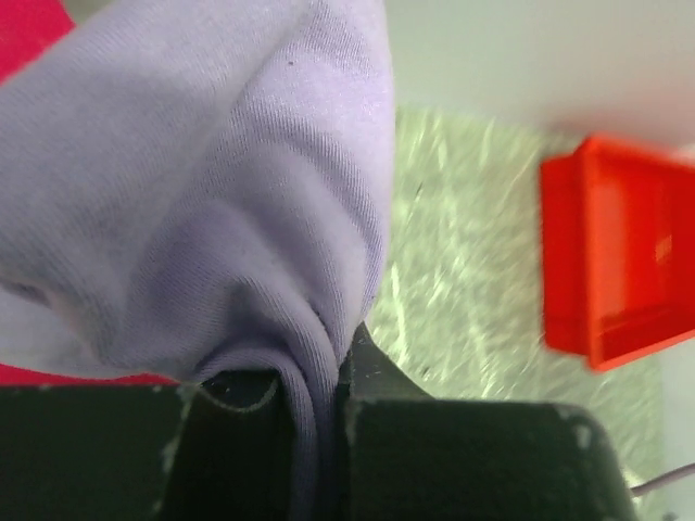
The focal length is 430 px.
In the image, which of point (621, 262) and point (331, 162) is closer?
point (331, 162)

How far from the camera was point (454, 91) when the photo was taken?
0.43 metres

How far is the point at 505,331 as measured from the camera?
0.54m

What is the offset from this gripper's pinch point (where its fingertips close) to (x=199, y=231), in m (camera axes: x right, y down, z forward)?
(-0.026, -0.025, -0.056)

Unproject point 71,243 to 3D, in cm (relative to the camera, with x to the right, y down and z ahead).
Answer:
(-5.2, -0.4, 8.0)

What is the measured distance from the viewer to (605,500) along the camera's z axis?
0.03 m

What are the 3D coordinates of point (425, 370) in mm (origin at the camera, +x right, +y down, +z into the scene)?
(86, 117, 461)

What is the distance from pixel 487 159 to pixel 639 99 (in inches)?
6.98

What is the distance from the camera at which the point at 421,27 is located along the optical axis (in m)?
0.30

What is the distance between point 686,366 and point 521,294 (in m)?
0.48

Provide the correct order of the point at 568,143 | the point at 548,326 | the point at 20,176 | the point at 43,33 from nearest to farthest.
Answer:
the point at 20,176 → the point at 43,33 → the point at 548,326 → the point at 568,143

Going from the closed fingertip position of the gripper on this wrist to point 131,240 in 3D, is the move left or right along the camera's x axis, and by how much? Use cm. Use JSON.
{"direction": "left", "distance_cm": 3.9}

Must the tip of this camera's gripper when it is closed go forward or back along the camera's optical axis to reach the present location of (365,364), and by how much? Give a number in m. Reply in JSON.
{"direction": "back", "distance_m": 0.058}

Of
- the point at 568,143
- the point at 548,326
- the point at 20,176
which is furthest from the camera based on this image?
the point at 568,143

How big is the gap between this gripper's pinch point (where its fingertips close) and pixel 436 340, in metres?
0.34

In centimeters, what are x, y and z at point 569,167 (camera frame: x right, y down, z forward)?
(28.2, -12.1, 53.2)

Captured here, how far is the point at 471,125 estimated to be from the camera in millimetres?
504

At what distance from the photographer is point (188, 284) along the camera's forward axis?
91mm

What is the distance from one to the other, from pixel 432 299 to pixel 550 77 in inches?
9.75

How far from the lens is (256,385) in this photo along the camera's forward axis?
0.08m

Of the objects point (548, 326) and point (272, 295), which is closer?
point (272, 295)

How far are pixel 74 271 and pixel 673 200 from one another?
966mm

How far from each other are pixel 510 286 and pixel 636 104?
259 millimetres

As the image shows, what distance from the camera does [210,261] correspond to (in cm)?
9.1

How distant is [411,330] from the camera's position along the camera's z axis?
1.477 ft

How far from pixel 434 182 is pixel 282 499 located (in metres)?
0.43
